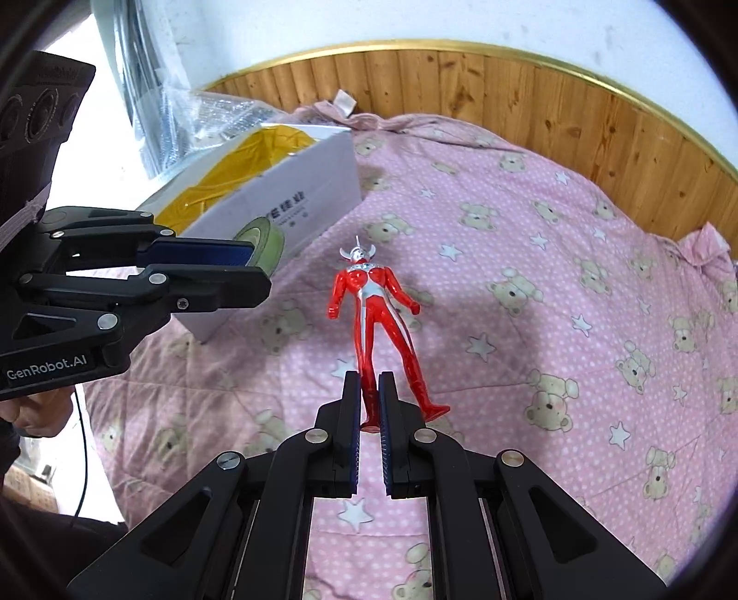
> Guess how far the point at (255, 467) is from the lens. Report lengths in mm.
67 mm
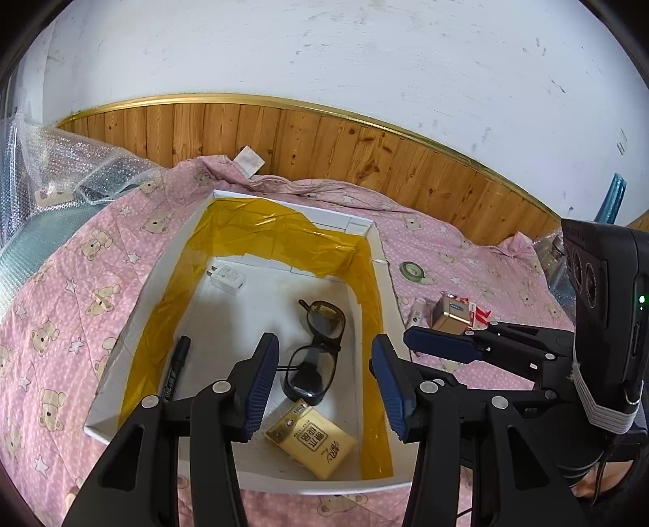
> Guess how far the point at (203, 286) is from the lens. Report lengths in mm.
323 mm
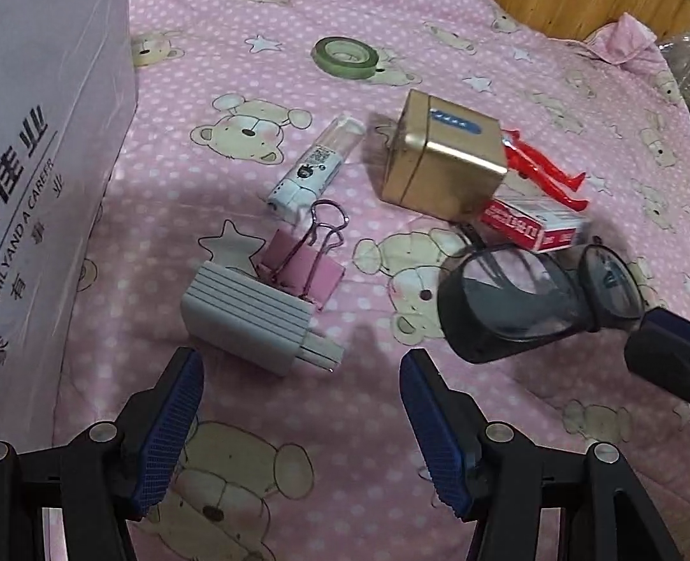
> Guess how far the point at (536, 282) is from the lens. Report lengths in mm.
182 mm
